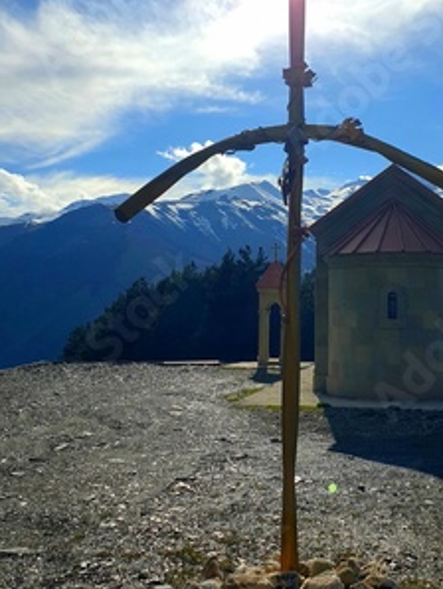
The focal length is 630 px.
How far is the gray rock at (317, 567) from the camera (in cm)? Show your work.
Edge pixels: (304, 574), (333, 564)
Real span ≈ 29.7 cm
Span in the image = sqrt((333 - 304)^2 + (574 - 564)^2) = 31 px
Distance from the camera = focal length * real span / span in the image = 630 * 29.7 / 31 = 603.6 cm
